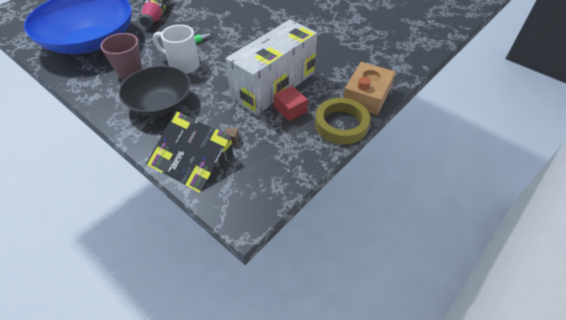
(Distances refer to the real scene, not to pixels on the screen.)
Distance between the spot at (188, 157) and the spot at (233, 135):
93 millimetres
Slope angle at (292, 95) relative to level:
0°
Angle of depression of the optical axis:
50°
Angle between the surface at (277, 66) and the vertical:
0°
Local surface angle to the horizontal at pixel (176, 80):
51°
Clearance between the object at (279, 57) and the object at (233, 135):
65 millimetres
